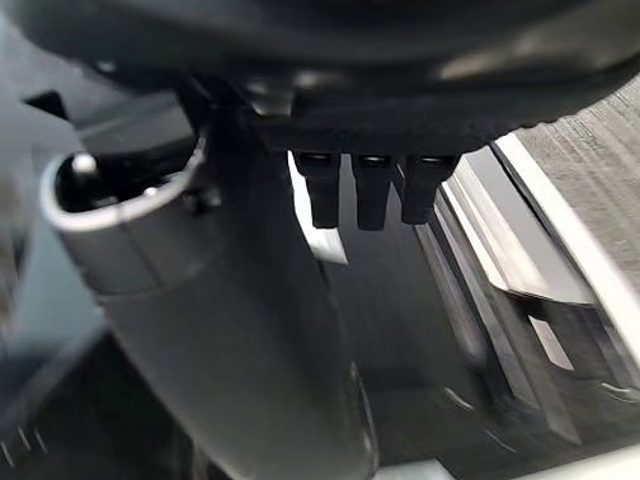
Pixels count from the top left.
Does pixel [286, 62] appear closer to the camera than pixel [622, 211] in this picture?
(1) Yes
(2) No
=> (1)
Not the pixel distance, the real one: how far is pixel [76, 367] from pixel [286, 62]?
(1) 0.202 metres
(2) 0.437 metres
(3) 0.093 metres
(4) 0.948 metres
=> (1)
Seen from the camera, which is farther off, pixel [280, 293] or pixel [76, 367]?
(1) pixel [76, 367]
(2) pixel [280, 293]
=> (1)
